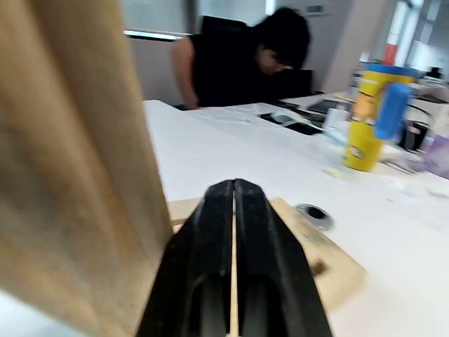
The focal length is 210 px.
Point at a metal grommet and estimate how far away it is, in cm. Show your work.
Location: (316, 214)
Edge pixels: (302, 204), (332, 227)
Apparent size = √((332 − 302)² + (227 − 204)²) = 38 px
True size ≈ 5.3 cm
Depth = focal length × true size ÷ apparent size = 210 × 5.3 ÷ 38 = 29.3 cm
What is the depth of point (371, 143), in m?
0.441
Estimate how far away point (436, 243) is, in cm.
29.1
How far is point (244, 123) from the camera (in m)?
0.710
